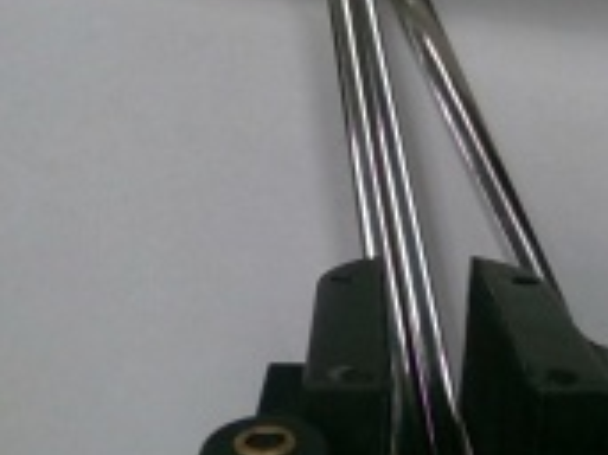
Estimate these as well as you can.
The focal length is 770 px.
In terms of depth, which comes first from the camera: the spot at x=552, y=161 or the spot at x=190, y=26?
The spot at x=552, y=161.
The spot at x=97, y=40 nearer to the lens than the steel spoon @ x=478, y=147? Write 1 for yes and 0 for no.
0
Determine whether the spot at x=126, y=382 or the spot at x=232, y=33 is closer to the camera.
The spot at x=126, y=382.
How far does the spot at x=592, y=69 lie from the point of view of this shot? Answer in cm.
Approx. 15.5 centimeters.
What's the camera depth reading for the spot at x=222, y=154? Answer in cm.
Approx. 15.5 centimeters.
